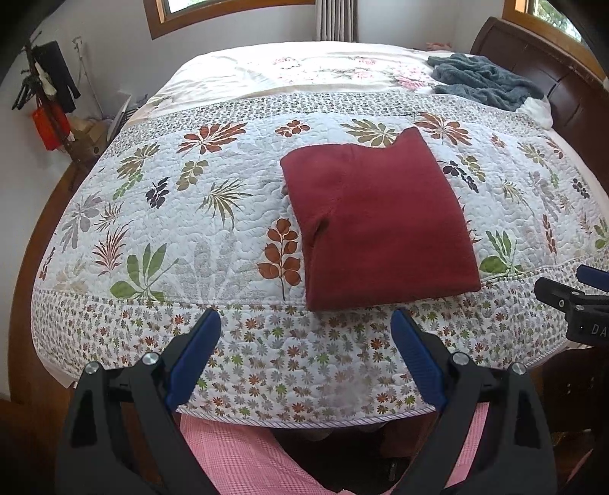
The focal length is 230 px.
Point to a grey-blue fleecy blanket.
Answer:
(484, 78)

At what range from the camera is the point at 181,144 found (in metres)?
0.458

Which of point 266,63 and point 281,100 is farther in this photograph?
point 266,63

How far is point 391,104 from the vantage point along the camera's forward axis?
1.786 ft

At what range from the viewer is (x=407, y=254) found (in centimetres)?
25.4

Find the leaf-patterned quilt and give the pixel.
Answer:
(213, 179)

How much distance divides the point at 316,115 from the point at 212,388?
1.905 ft

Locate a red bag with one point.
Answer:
(47,126)

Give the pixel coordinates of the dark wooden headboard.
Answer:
(547, 65)

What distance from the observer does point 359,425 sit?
0.209 m

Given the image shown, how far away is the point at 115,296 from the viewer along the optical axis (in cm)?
26.8

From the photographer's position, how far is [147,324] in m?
0.250

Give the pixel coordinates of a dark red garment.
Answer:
(377,220)

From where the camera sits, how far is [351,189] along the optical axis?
28.6 cm

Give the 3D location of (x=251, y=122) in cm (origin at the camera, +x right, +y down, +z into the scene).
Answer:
(-13.5, -31.8, 50.8)

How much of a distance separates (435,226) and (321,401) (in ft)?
0.819

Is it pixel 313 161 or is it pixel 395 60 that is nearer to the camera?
pixel 313 161

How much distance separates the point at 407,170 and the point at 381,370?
0.273 meters

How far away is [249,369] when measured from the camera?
23.4 centimetres

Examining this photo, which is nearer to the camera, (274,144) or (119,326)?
(119,326)

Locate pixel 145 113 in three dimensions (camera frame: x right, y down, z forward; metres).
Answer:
(-0.645, -0.550, 0.648)

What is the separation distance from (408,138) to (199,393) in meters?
0.512
